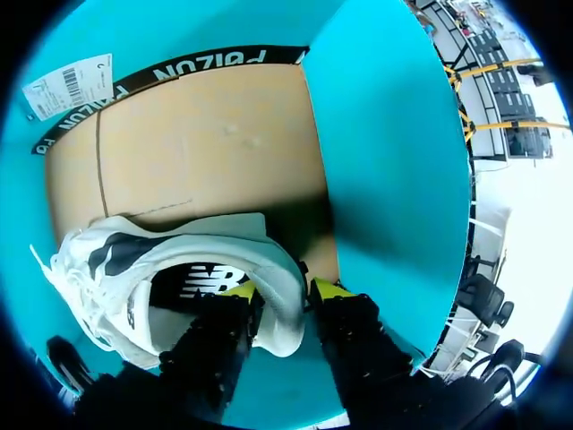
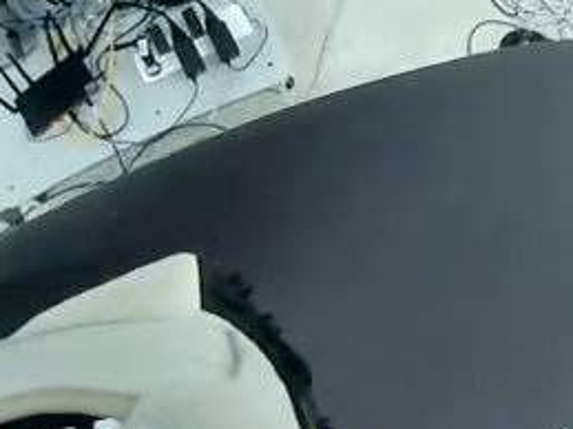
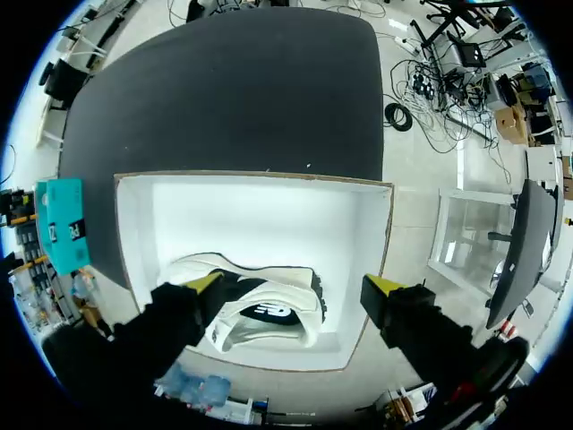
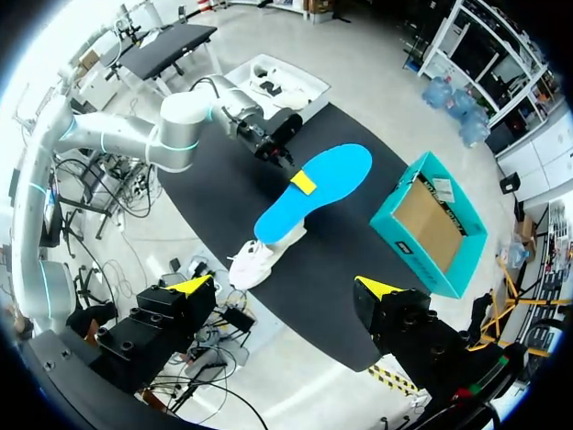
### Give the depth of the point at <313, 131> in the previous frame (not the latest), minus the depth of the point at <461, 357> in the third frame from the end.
-12.0 cm

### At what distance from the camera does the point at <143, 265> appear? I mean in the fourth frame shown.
131.3 cm

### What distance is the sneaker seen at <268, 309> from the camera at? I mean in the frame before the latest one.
25.8 cm

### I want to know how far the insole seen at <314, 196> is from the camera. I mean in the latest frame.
33.5 cm

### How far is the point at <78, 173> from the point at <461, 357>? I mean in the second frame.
94.0 cm

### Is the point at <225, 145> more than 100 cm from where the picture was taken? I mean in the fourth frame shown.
no

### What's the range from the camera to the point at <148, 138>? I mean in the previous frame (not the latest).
27.8 cm

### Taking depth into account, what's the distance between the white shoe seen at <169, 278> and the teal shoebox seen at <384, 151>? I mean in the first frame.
18.9 cm

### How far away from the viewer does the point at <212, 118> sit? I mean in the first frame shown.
16.1 cm

